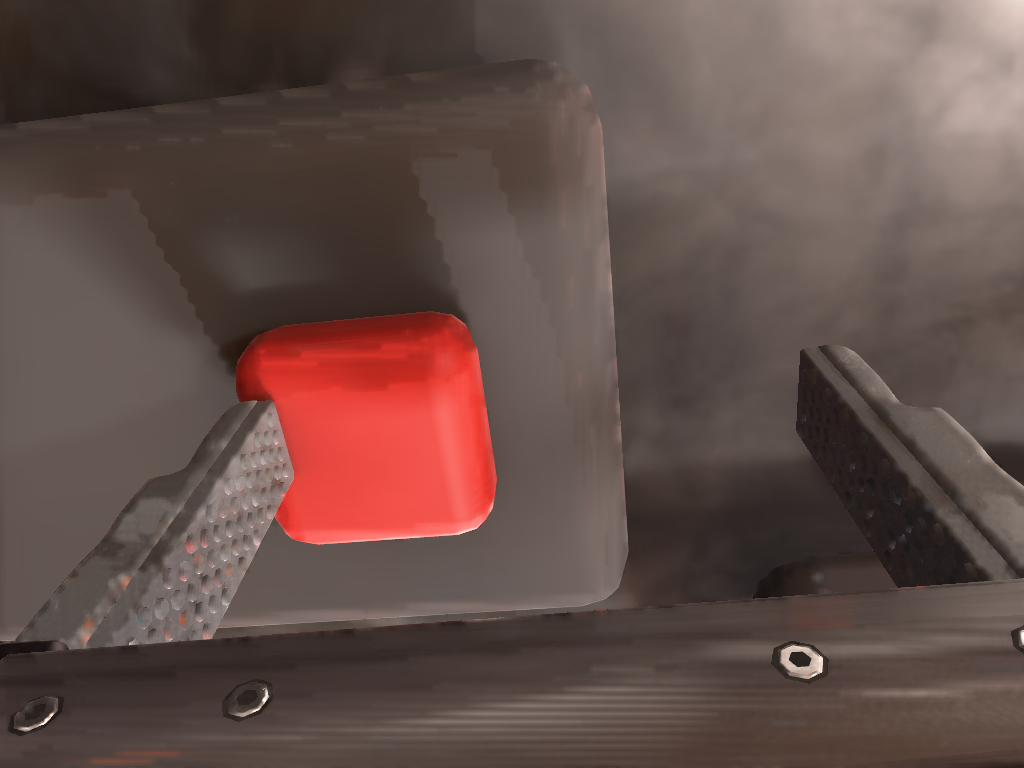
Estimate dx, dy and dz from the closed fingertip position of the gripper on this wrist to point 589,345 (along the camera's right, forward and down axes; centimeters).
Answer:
(1.3, 1.7, -1.6)

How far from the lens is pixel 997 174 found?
0.725ft

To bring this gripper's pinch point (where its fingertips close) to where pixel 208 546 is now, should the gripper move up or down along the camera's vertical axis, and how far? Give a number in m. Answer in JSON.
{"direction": "down", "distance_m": 0.021}

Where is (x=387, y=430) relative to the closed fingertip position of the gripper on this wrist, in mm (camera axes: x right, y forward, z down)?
(-32, 2, 4)

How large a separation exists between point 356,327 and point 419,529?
50 millimetres

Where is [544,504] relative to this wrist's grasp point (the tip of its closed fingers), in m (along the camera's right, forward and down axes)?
(0.003, 0.034, 0.025)

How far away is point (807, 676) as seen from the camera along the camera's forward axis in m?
0.065

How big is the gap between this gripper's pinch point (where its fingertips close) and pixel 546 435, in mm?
26

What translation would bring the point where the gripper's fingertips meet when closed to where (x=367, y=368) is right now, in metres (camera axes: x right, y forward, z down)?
(-0.036, -0.004, -0.010)

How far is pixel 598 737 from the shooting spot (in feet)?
0.205

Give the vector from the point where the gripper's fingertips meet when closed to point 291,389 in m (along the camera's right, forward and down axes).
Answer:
(-0.052, -0.001, -0.005)

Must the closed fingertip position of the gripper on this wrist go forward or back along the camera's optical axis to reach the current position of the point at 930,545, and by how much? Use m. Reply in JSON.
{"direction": "back", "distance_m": 0.058}

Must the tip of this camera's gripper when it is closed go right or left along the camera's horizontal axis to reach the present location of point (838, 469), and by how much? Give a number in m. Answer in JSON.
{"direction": "right", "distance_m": 0.055}

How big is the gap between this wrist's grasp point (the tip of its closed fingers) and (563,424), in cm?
2.5

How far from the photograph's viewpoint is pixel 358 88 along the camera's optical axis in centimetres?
16.7

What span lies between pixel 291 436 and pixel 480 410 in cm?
4.2

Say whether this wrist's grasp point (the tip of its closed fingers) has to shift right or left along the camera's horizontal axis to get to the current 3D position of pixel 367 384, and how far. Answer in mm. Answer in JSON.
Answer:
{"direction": "left", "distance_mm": 36}

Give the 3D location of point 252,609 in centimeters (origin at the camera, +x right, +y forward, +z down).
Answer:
(-7.5, 21.9, 6.5)

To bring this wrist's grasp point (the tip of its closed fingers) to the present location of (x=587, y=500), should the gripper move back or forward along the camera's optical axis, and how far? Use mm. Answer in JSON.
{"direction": "forward", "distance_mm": 35}

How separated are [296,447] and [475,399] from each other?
1.63 inches
